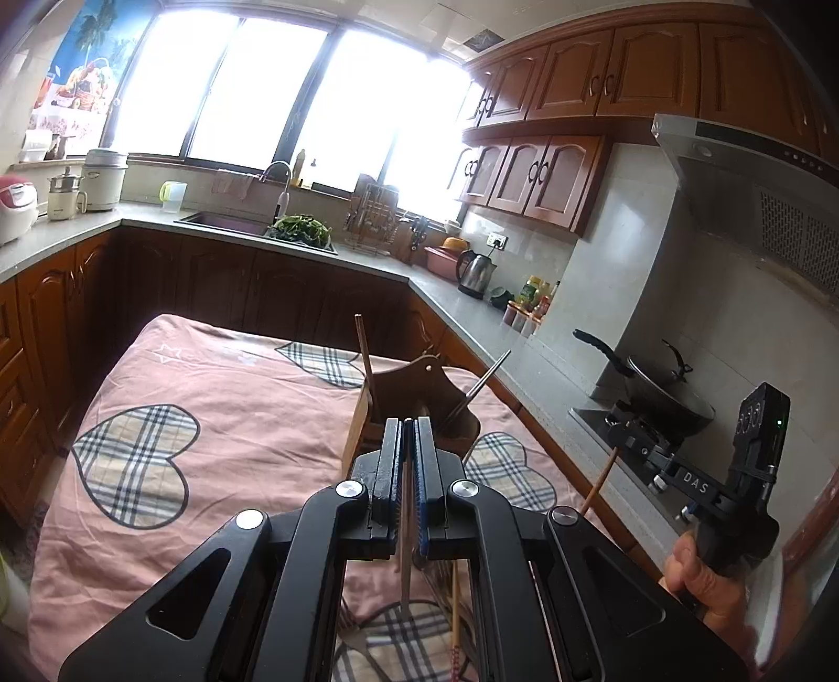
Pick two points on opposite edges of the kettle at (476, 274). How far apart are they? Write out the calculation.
Actual span ~ 19.8 cm
Endpoints: (456, 265), (489, 280)
Span in pixels = sqrt((489 - 456)**2 + (280 - 265)**2) = 36 px
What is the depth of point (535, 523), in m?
0.064
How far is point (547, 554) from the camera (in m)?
0.056
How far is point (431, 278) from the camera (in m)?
1.722
